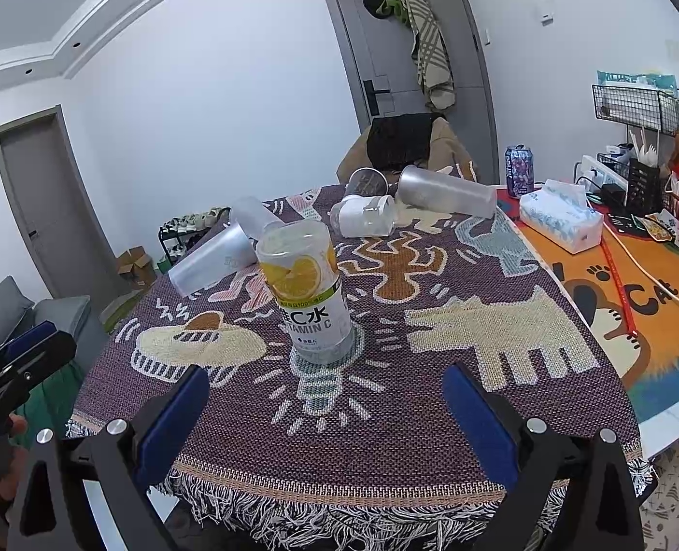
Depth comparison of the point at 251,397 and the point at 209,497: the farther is the point at 251,397.
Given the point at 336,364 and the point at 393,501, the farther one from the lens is the point at 336,364.
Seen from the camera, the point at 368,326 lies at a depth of thirty-three centimetres.
